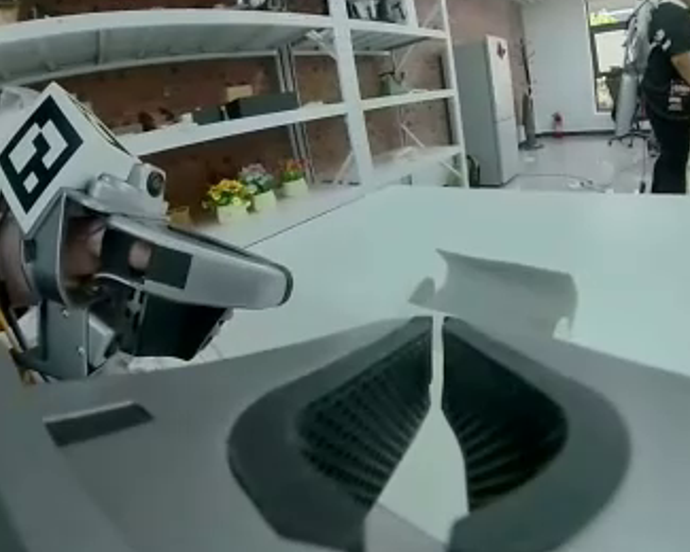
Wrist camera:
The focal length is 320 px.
The range offset of point (x=550, y=75) beyond point (x=508, y=75) is 5 ft.
Of the two, point (x=266, y=315) and point (x=404, y=128), the one nearest the camera is point (x=266, y=315).
The depth at point (x=444, y=24) is 5 ft.
Between point (x=438, y=175) and point (x=495, y=255), the more distant from the lens is point (x=438, y=175).
Taking depth into account, point (x=404, y=128) and point (x=444, y=24) are 3 ft apart.
Point (x=508, y=75) and point (x=550, y=75) are 9 ft apart.
The distance of point (x=266, y=315) from point (x=495, y=255) is about 1 ft.
